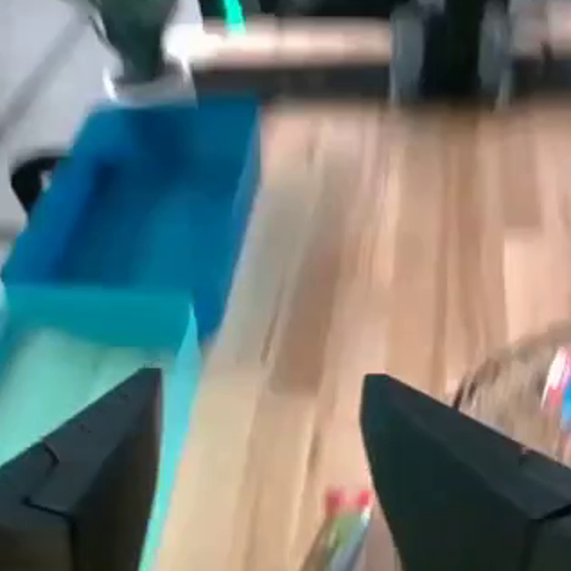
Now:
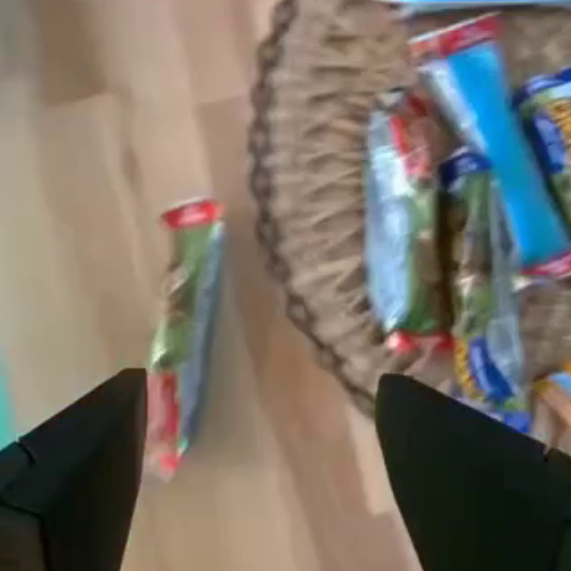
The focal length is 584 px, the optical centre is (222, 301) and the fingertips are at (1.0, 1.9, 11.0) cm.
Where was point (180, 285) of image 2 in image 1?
[321, 545]
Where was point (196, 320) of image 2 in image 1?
out of view
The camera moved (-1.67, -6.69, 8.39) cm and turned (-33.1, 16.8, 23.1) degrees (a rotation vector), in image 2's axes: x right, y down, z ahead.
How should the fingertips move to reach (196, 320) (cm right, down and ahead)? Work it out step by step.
Match in image 1: out of view, so can't triangulate
Estimated depth ≈ 30.0 cm
Right of the camera = (x − centre x) × depth ÷ focal length = (196 − 222) × 30.0 ÷ 584 = -1.3 cm
Down from the camera = (y − centre y) × depth ÷ focal length = (320 − 301) × 30.0 ÷ 584 = 1.0 cm
From the fingertips = (right, down, depth) − fingertips = (-1.3, 1.0, 30.0) − (1.0, 1.9, 11.0) = (-2.3, -0.9, 19.0) cm
Between the fingers? no
